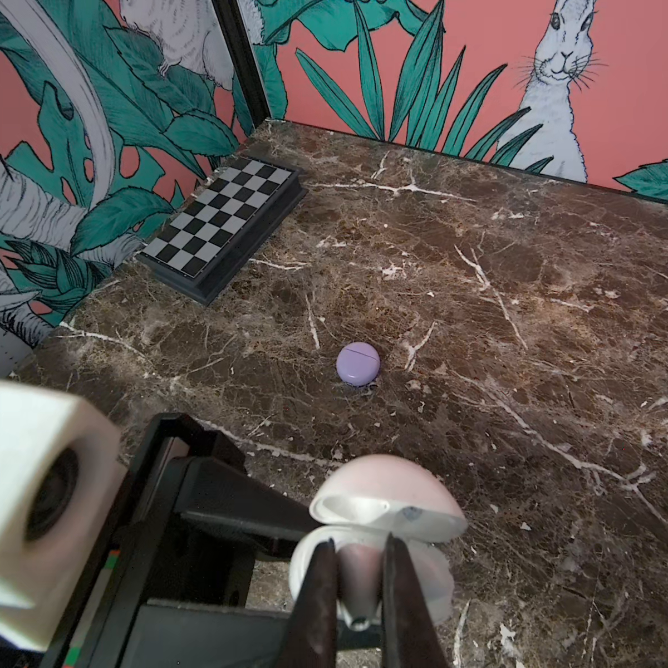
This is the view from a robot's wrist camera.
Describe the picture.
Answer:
A gripper holds an open white case over a brown marbled surface with a small round lilac object and a folded chessboard, in front of walls painted with leaves and animals.
Depth of the folded chessboard at [223, 231] from the viewer?
Answer:
It's roughly 53.8 cm from the lens.
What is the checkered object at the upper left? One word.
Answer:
Chessboard
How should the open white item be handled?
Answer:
Hold it gently by its base so the hinged lid isn't strained.
Could you tell me how far apart the folded chessboard at [223, 231] and the shut lilac case at [358, 363] really are?
Answer:
Close to 28.5 cm.
Is the breadth of the shut lilac case at [358, 363] smaller than 3.4 cm? (Y/N)
Answer:
N.
